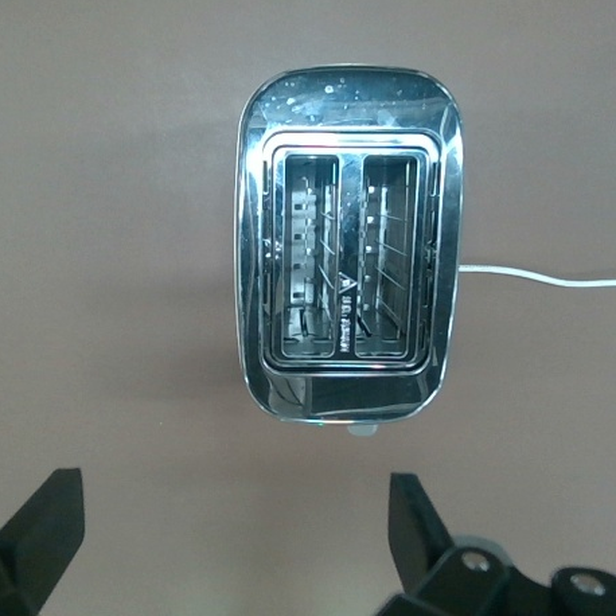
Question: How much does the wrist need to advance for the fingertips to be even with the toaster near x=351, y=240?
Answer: around 20.5 cm

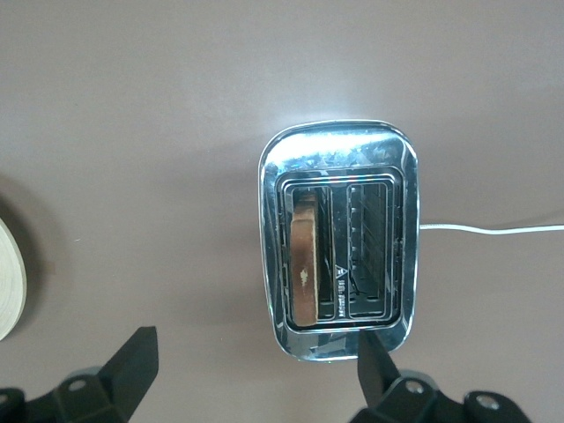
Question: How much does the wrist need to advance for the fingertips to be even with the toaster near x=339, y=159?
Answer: around 16.0 cm

